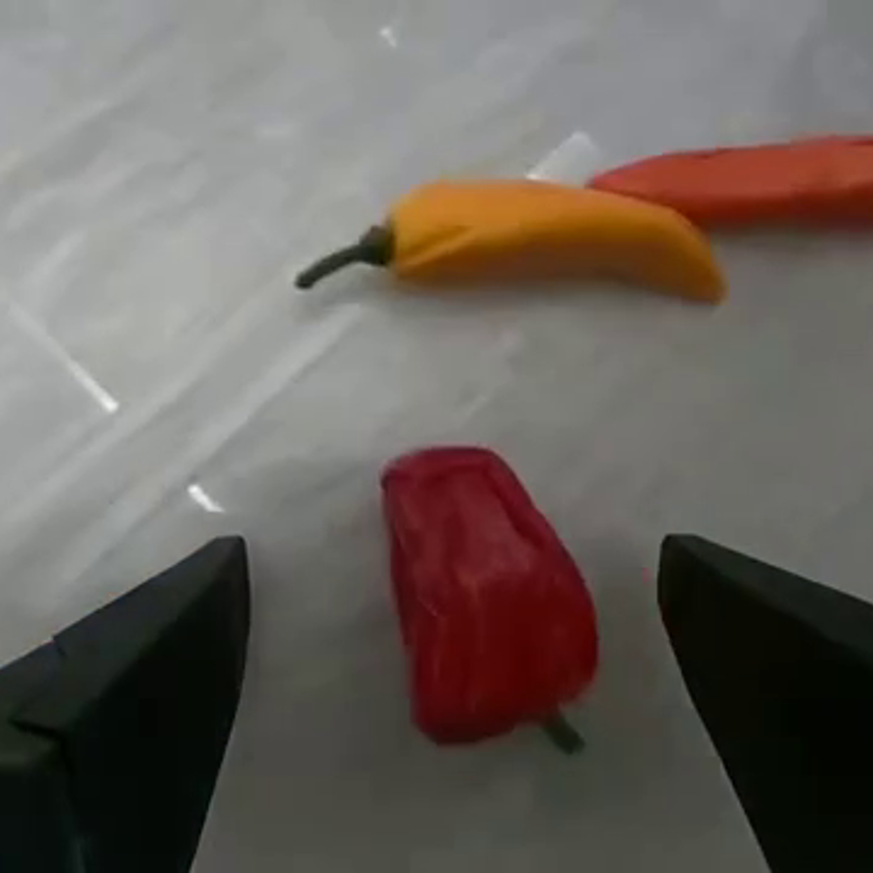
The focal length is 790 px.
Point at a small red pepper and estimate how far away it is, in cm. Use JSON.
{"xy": [498, 617], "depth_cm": 9.1}
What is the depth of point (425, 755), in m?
0.108
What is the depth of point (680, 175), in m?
0.114
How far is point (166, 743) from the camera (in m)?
0.078
